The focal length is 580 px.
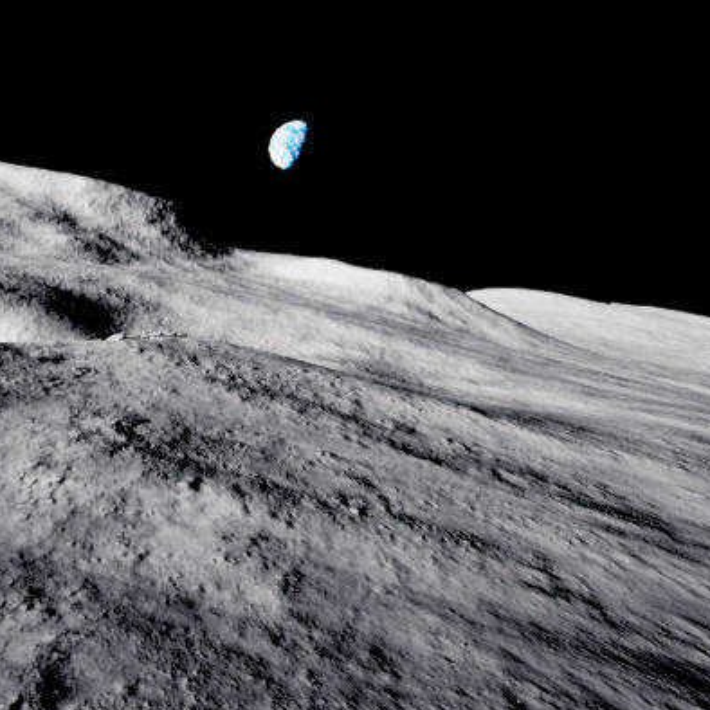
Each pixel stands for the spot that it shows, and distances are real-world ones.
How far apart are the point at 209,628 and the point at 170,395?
945 inches

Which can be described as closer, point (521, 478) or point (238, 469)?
point (238, 469)

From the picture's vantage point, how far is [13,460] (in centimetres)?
1778

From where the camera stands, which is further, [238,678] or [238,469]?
[238,469]

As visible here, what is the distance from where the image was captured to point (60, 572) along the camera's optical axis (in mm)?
12032

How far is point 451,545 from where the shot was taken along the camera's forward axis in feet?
60.5

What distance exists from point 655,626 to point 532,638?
4043mm

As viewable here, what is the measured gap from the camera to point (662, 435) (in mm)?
62945

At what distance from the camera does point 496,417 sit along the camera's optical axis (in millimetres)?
49937

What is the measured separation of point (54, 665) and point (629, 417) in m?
82.3

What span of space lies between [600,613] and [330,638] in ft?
25.7

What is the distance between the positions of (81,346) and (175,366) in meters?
7.76

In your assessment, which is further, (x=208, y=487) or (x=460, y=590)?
(x=208, y=487)

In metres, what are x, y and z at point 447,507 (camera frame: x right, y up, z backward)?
(3.38, -5.79, -22.66)

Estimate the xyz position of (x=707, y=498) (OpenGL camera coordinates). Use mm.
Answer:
(19971, -8218, -35817)

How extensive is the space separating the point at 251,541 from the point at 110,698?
7664mm

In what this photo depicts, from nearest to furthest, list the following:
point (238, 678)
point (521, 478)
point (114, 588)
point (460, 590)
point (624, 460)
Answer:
point (238, 678)
point (114, 588)
point (460, 590)
point (521, 478)
point (624, 460)

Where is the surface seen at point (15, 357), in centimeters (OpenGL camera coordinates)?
(-2137, -25, -3418)

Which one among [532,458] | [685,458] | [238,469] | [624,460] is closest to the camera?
[238,469]

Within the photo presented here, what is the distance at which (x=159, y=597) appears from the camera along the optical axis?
462 inches

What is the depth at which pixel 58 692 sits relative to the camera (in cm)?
784

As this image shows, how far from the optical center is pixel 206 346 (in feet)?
181

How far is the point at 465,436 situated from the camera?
129ft
